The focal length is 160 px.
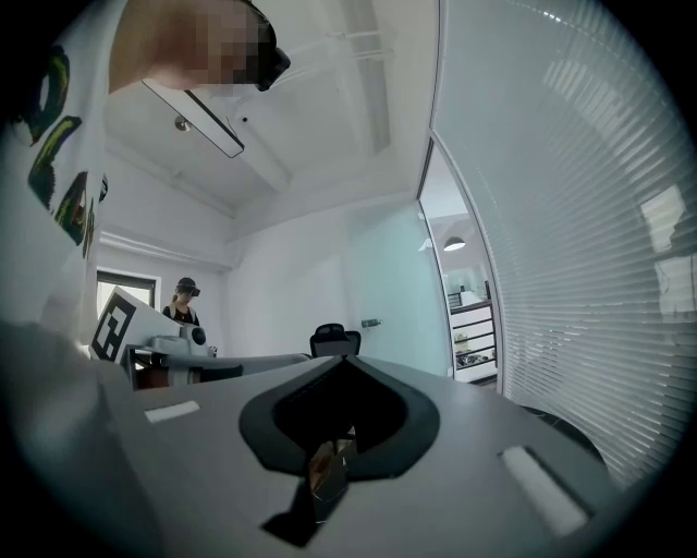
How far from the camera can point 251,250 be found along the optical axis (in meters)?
2.351

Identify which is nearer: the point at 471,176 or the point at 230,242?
the point at 471,176

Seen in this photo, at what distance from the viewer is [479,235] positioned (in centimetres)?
77.4

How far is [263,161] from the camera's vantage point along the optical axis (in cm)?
189.3

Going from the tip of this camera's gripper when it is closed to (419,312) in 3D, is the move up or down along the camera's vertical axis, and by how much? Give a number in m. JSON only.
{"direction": "down", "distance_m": 0.346}

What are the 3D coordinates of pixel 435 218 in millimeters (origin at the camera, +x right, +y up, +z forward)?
(1201, 778, 2021)

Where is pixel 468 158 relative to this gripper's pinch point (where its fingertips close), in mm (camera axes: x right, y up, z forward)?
(676, 696, 557)

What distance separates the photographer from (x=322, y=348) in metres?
1.525

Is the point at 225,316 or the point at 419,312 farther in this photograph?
the point at 225,316

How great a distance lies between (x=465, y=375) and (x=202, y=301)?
3.889 meters

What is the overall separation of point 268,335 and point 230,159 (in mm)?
2567

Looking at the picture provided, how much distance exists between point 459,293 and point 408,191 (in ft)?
5.002

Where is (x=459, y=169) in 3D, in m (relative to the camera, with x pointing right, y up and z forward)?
(0.699, 0.663, 0.802)

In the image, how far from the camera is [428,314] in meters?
1.634

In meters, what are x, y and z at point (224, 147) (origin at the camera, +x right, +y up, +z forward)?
(-1.217, 1.269, 1.146)

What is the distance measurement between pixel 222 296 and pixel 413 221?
3113 mm

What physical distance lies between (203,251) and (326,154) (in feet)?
7.998

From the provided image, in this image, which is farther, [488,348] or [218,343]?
[218,343]

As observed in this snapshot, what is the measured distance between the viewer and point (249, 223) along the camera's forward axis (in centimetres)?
247.0

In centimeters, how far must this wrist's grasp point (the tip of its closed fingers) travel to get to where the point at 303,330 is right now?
199.4

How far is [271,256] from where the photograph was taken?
2.220 meters

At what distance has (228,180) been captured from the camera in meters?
2.075

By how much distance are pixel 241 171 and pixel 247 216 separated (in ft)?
2.523

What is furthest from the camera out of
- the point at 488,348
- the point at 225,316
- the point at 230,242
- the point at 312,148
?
the point at 230,242

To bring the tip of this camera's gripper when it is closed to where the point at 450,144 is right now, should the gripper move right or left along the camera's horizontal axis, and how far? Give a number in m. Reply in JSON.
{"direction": "right", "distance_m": 0.664}

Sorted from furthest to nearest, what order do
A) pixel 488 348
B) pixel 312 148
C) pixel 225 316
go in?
pixel 225 316 → pixel 312 148 → pixel 488 348

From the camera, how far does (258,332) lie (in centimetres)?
207.5
